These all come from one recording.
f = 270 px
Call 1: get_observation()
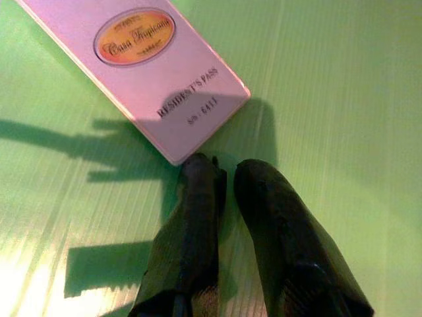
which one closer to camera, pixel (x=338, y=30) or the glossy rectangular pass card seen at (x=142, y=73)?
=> The glossy rectangular pass card seen at (x=142, y=73)
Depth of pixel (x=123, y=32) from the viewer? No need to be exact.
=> 96 mm
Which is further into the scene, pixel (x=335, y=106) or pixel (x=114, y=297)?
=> Pixel (x=335, y=106)
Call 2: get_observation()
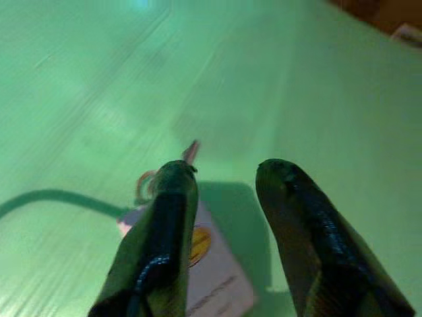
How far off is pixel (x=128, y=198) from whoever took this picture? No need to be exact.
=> 142 mm
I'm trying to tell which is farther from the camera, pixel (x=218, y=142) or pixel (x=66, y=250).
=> Pixel (x=218, y=142)
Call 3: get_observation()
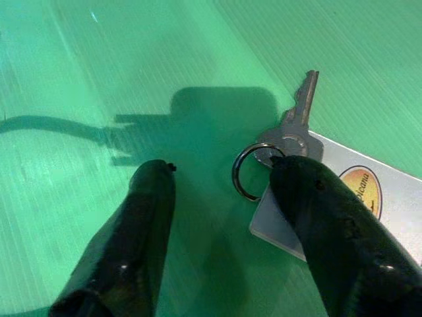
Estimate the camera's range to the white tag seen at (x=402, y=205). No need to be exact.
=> 104 mm
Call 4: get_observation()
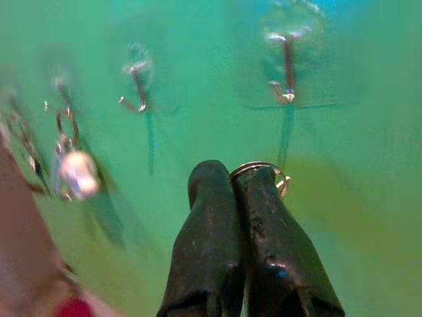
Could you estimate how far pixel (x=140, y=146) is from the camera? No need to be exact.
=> 199 mm
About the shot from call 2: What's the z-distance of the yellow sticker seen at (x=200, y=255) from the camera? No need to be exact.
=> 136 mm
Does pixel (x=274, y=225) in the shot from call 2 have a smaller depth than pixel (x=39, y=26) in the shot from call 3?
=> Yes
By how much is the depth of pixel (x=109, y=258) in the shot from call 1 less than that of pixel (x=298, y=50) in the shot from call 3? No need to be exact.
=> 46 mm
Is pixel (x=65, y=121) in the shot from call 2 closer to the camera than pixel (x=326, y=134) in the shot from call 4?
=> No
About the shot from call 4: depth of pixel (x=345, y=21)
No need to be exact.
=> 102 mm
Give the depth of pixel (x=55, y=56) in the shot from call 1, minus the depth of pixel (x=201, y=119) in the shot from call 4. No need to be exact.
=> -62 mm
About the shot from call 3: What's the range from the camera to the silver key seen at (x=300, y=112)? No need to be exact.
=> 117 mm
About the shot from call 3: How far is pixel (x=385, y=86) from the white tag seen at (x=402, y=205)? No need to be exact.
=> 58 mm
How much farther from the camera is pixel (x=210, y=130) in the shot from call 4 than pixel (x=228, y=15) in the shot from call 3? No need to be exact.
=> 22 mm
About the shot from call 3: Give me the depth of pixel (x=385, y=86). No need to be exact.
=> 127 mm
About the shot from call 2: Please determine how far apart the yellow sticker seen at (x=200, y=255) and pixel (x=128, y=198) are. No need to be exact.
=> 48 mm
